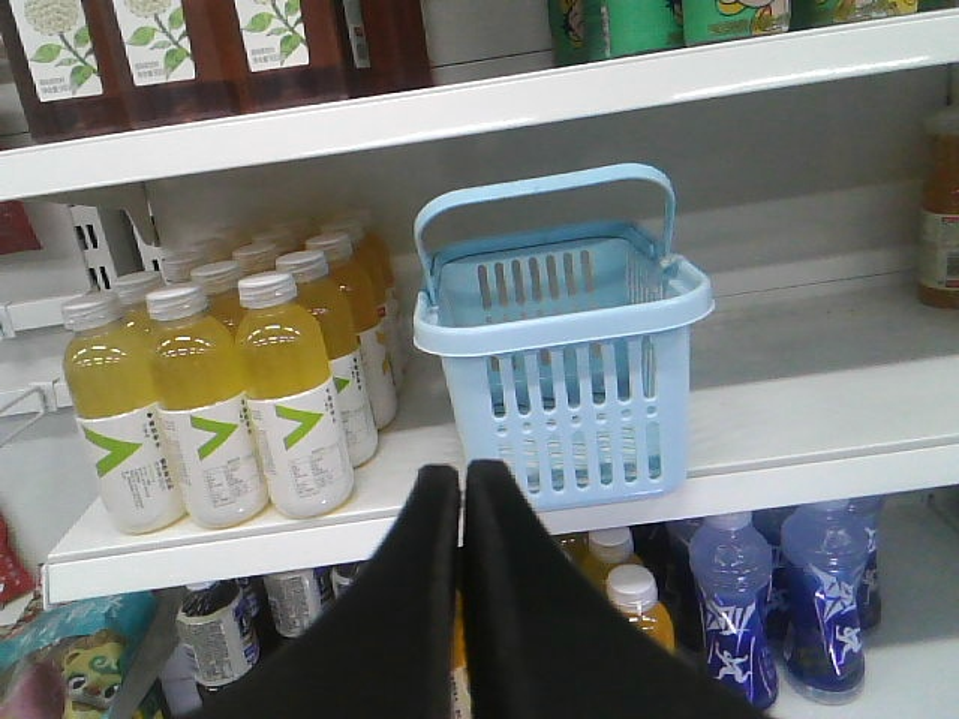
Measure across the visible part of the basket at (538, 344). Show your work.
Actual size ≈ 16.1 cm
Edge pixels: (442, 360), (698, 320)
Size in the image = √((698 − 442)² + (360 − 320)²) = 259 px
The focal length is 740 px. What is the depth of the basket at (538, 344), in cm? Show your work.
Depth = focal length × actual size ÷ size in the image = 740 × 16.1 ÷ 259 = 46.0 cm
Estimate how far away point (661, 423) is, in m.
0.493
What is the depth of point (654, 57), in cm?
44.5
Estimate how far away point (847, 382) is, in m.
0.649
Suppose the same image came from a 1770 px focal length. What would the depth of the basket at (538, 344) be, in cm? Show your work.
Depth = focal length × actual size ÷ size in the image = 1770 × 16.1 ÷ 259 = 110.0 cm
